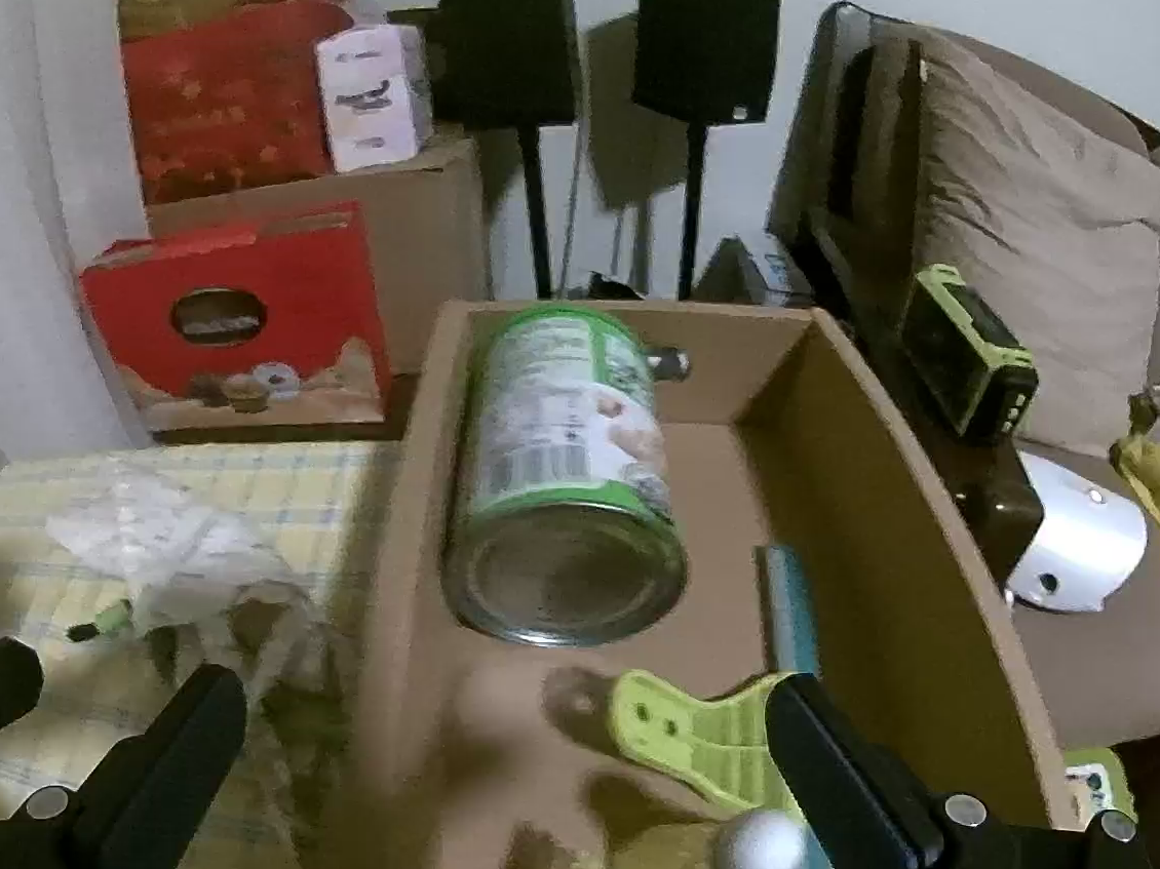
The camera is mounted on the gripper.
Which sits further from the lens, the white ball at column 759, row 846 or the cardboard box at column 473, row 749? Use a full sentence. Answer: Of the cardboard box at column 473, row 749 and the white ball at column 759, row 846, the more distant from the viewpoint is the cardboard box.
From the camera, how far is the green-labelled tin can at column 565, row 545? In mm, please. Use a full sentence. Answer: The camera sees the green-labelled tin can at column 565, row 545 at a depth of 244 millimetres.
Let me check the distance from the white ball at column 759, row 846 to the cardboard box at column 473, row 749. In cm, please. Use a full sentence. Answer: The white ball at column 759, row 846 and the cardboard box at column 473, row 749 are 13.7 centimetres apart.
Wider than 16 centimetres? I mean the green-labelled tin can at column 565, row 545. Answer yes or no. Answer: no
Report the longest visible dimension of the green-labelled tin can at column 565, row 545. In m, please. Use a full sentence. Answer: The object referred to as the green-labelled tin can at column 565, row 545 is roughly 0.168 metres long.
